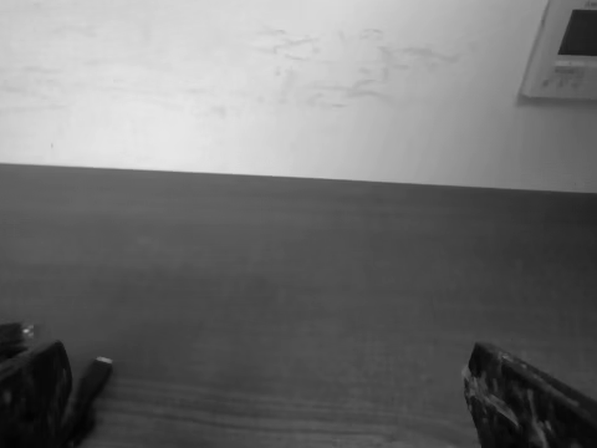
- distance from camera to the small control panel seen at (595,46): 0.534 m
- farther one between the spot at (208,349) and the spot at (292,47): the spot at (292,47)
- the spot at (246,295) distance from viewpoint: 0.379 m
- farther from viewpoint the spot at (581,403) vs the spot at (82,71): the spot at (82,71)
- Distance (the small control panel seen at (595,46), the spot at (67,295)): 0.678 m
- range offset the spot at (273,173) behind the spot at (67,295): 0.264 m
